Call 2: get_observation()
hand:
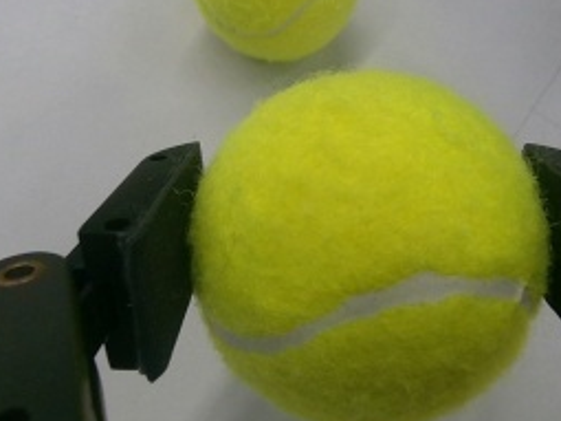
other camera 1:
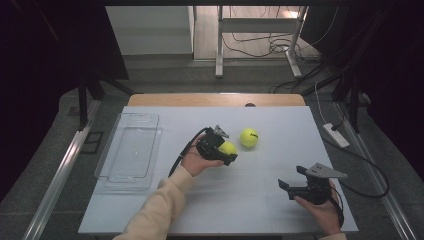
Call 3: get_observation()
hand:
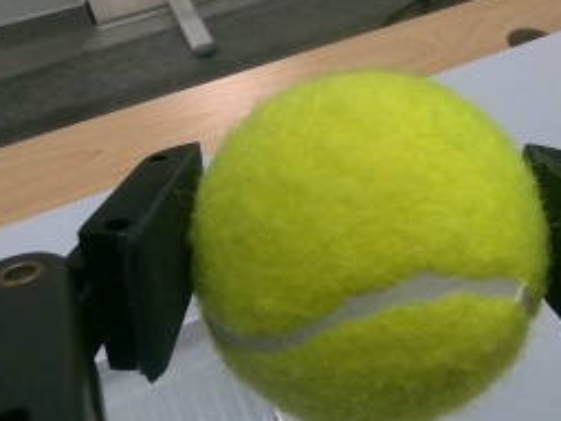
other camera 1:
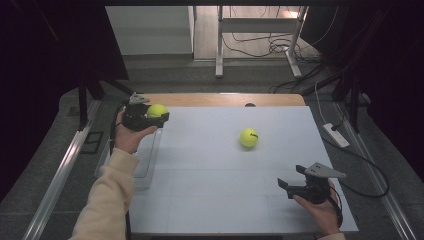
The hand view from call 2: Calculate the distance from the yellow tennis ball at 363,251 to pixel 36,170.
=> 0.157 m
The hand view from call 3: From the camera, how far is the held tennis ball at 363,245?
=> 0.073 m
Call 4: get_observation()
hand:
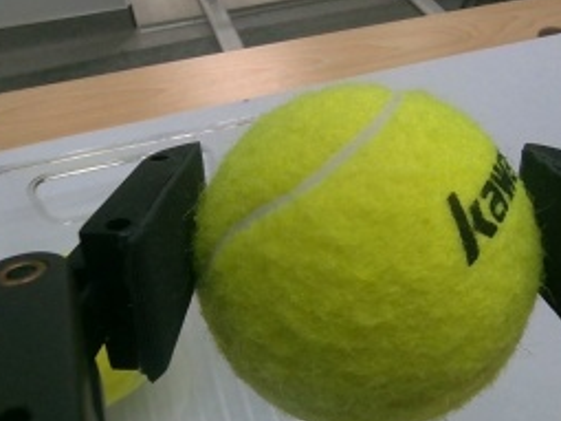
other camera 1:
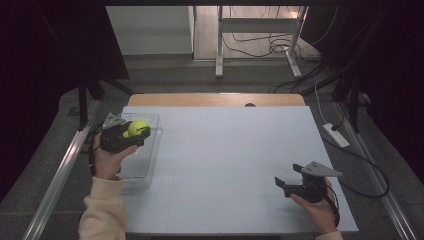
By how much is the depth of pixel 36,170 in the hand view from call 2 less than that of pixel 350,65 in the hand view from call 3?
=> 0.248 m
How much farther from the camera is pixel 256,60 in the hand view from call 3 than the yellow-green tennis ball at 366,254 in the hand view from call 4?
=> 1.443 m
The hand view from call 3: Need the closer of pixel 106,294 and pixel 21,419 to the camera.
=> pixel 21,419
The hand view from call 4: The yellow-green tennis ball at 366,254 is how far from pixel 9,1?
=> 1.939 m
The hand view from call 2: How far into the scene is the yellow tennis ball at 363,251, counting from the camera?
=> 0.074 m
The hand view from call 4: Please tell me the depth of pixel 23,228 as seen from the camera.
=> 0.254 m
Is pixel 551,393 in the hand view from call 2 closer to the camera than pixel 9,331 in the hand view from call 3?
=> no
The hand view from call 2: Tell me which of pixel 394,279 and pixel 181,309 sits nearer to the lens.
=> pixel 394,279
